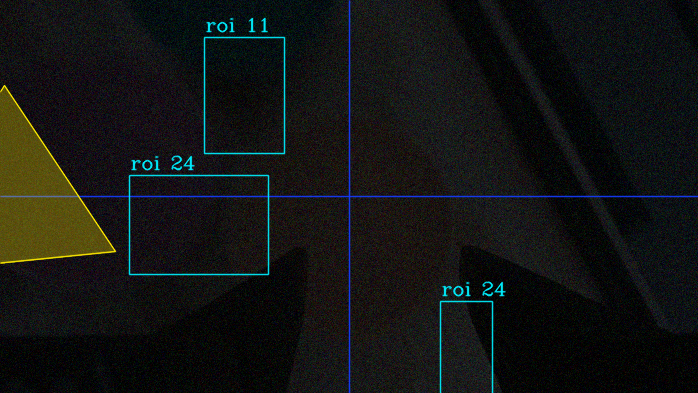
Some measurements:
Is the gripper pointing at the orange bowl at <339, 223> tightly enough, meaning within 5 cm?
No.
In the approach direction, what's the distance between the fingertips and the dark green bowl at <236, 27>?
24.3 cm.
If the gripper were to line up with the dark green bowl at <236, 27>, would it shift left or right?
Left.
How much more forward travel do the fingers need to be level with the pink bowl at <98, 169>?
17.3 cm.
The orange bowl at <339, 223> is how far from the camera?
30.7 cm.
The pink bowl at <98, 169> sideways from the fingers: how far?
21.1 cm left.
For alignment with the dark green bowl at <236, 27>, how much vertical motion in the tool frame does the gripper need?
8.8 cm up.
